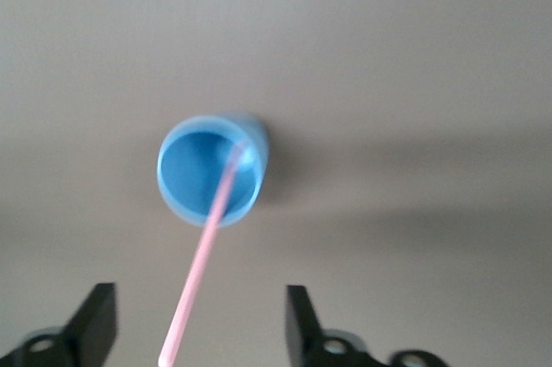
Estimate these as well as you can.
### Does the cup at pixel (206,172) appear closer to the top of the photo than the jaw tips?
yes

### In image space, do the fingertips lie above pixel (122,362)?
yes

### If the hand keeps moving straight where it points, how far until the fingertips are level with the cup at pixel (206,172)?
216 mm

